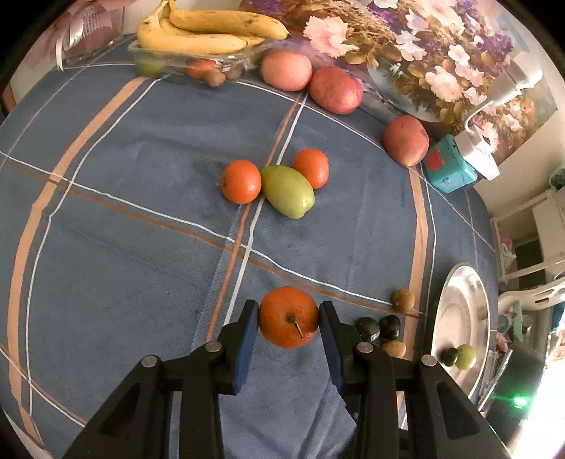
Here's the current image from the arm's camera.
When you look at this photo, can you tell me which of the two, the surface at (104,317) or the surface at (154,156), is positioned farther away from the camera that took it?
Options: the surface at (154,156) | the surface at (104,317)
the surface at (154,156)
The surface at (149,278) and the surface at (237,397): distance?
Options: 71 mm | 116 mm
116 mm
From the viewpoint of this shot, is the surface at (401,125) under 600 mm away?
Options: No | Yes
Yes
